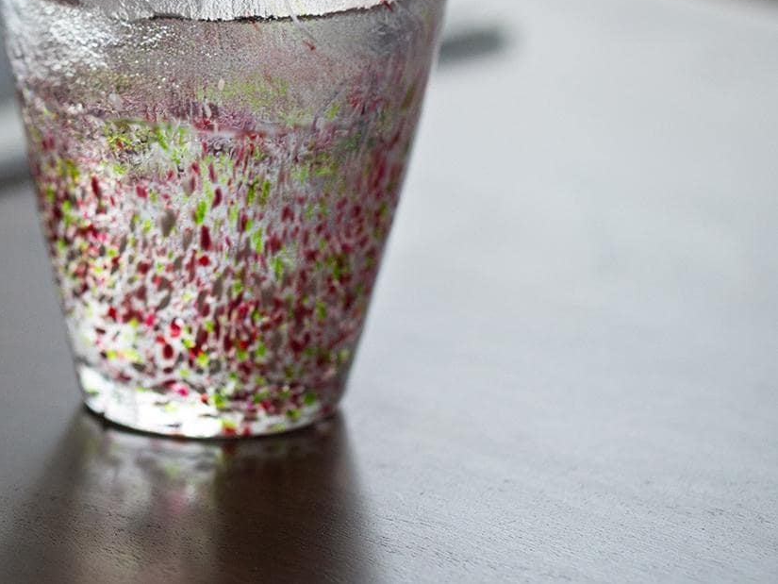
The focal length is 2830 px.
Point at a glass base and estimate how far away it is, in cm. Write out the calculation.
Pixel: (184, 412)
Endpoints: (84, 398), (327, 417)
Size in the image = √((327 − 84)² + (417 − 398)²) = 244 px
Real size ≈ 4.0 cm
Depth = focal length × real size ÷ size in the image = 2830 × 4.0 ÷ 244 = 46.4 cm
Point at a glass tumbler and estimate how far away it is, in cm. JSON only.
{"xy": [220, 15], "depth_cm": 43.2}
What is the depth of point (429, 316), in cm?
50.2
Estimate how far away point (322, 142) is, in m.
0.44
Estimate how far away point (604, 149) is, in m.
0.58
